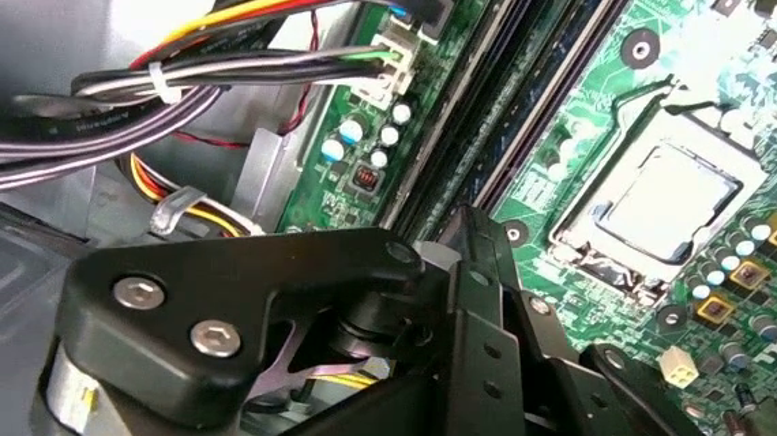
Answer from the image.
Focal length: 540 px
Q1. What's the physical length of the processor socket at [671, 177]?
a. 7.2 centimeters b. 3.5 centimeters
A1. a

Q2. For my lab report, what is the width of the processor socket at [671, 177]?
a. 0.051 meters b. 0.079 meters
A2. a

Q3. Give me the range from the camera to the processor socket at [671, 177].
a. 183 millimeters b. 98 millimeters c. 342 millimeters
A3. a

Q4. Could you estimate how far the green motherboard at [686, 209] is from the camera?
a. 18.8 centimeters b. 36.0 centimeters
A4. a

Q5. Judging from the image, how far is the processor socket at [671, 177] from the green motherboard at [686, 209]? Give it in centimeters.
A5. 1.4 centimeters.

